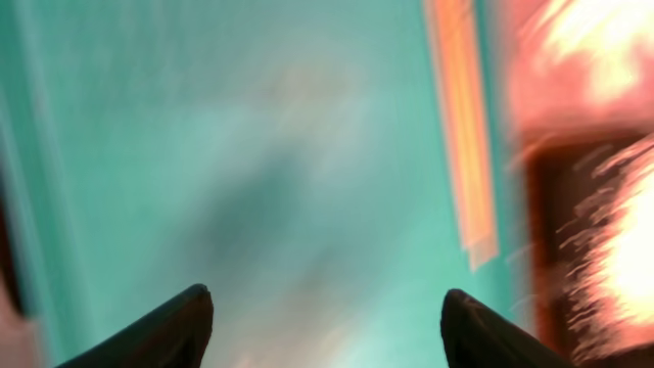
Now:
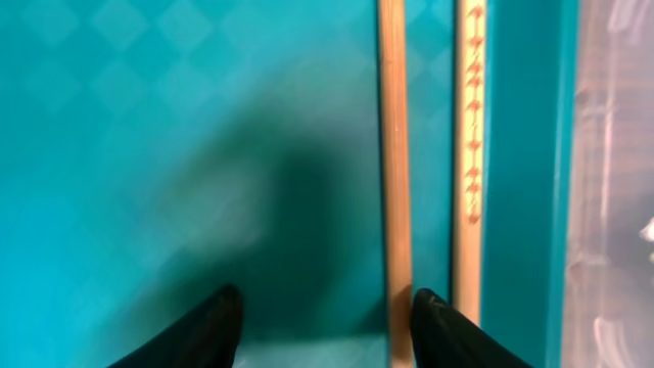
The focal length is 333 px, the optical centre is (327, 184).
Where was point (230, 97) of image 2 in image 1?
out of view
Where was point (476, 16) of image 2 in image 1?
out of view
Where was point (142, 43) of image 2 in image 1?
out of view
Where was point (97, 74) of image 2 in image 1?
out of view
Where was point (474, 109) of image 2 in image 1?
out of view
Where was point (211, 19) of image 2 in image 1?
out of view
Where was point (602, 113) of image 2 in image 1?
out of view
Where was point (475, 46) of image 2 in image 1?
out of view
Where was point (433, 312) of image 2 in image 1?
on the gripper
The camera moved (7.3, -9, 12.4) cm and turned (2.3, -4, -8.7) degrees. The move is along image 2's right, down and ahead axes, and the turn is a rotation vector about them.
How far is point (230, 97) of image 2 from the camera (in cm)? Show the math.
In image 1: out of view, so can't triangulate
Depth ≈ 9.6 cm
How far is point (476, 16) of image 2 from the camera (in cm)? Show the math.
In image 1: out of view, so can't triangulate
Depth ≈ 9.6 cm
